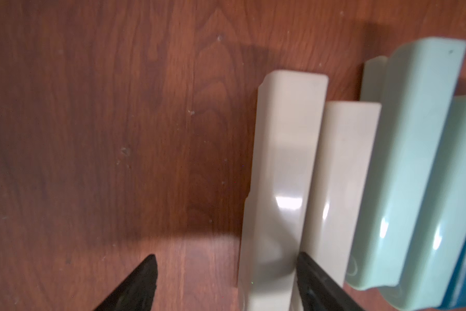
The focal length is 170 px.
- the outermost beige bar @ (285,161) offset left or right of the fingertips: Right 2.5 cm.
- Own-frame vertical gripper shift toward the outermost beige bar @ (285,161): Up.
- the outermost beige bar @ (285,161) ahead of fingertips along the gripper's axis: 0.8 cm.
